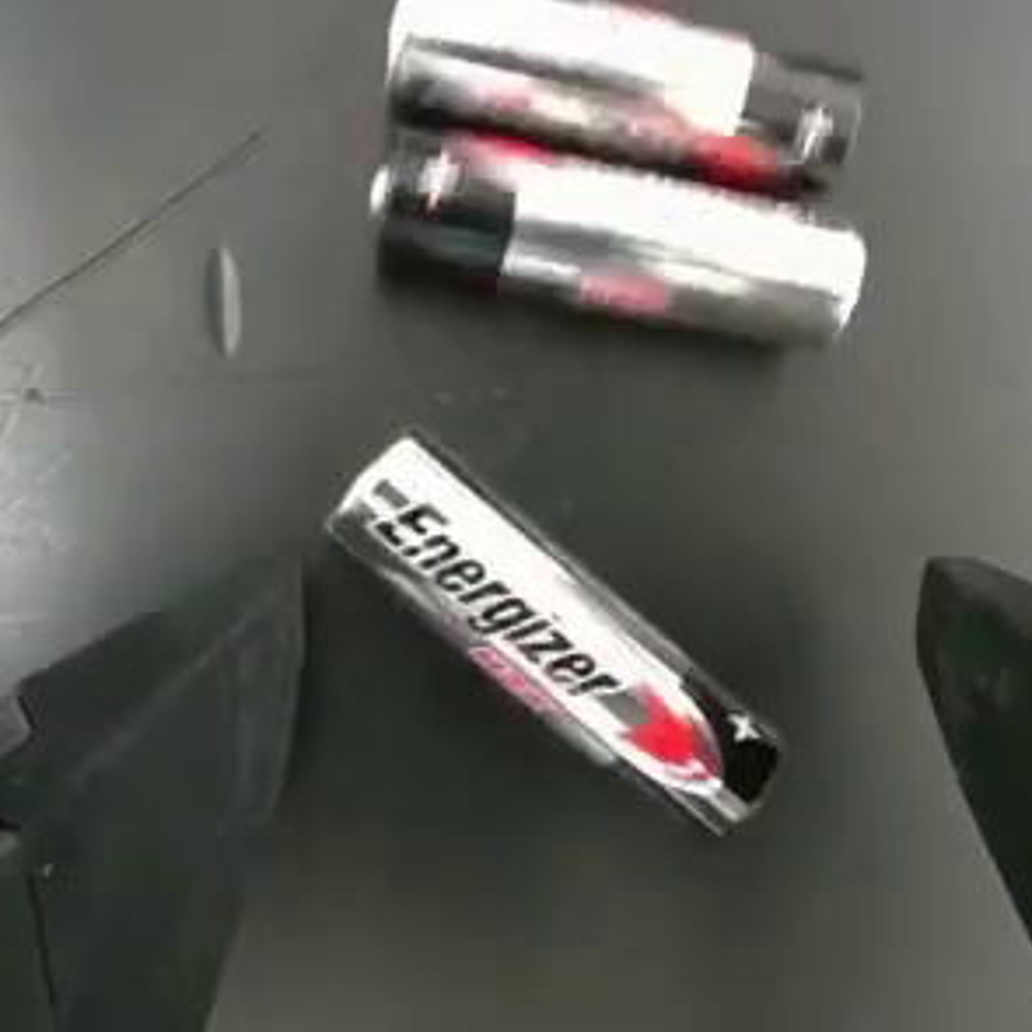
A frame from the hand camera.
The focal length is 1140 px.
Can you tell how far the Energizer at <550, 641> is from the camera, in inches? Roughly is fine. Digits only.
4
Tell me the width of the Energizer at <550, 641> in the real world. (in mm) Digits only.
14
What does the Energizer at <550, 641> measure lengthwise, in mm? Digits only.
54
